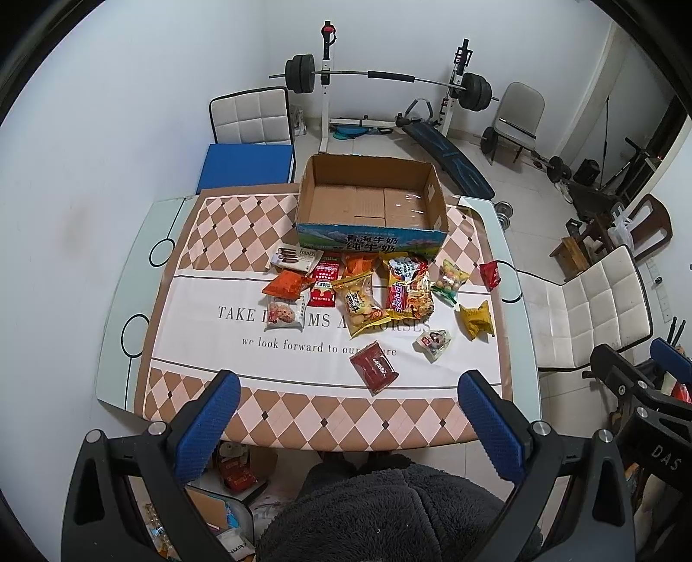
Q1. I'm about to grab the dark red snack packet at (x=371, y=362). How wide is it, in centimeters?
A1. 6.5 cm.

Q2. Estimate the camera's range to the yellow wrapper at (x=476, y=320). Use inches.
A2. 21.6 in.

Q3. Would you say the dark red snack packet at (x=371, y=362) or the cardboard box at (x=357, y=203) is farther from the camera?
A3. The cardboard box.

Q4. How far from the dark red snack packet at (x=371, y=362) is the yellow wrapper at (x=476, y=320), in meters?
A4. 0.254 m.

